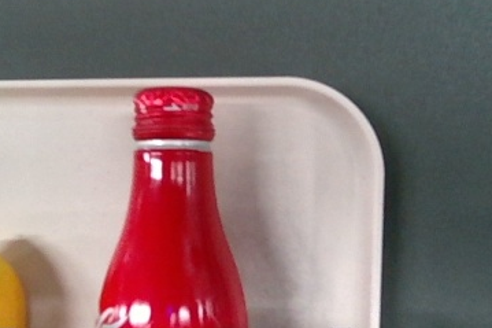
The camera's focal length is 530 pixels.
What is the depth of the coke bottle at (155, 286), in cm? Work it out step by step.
Real span: about 4.5 cm
Opposite edges: (103, 286), (241, 286)
Span in the image = 241 - 103 = 138 px
Depth = focal length * real span / span in the image = 530 * 4.5 / 138 = 17.3 cm
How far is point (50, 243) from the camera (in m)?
0.225
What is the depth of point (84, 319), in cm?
21.9
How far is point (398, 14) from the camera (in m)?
0.202
